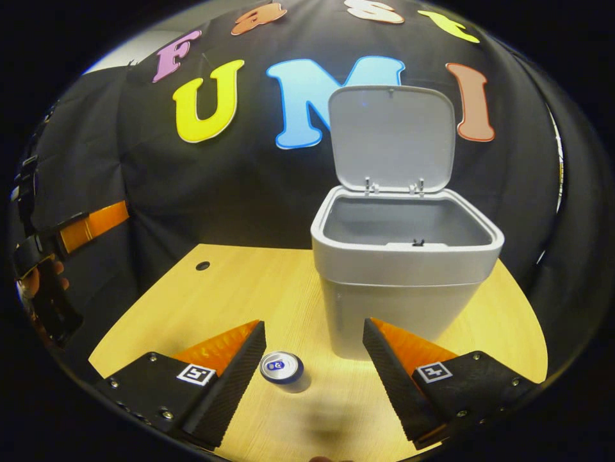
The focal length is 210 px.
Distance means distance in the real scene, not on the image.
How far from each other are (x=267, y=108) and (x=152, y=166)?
1.768 ft

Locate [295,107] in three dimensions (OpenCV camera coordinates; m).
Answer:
(-0.032, -0.351, 0.427)

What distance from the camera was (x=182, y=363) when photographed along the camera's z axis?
0.06m

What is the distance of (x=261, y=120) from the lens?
0.47m

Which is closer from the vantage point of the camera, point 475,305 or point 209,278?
point 475,305

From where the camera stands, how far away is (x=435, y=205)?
0.30 m

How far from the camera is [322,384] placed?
0.25 meters

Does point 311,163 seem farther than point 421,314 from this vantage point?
Yes

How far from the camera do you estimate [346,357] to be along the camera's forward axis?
0.962 feet

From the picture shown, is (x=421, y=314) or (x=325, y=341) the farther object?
(x=325, y=341)

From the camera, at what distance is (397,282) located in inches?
7.08

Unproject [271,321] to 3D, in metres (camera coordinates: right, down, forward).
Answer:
(-0.078, 0.222, 0.400)

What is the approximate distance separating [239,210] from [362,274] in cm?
54.8

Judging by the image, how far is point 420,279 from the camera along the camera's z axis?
0.17 meters

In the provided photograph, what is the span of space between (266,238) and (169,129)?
1.931 feet

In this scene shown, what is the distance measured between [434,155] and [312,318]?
0.42 m

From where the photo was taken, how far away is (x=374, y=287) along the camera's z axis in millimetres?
189
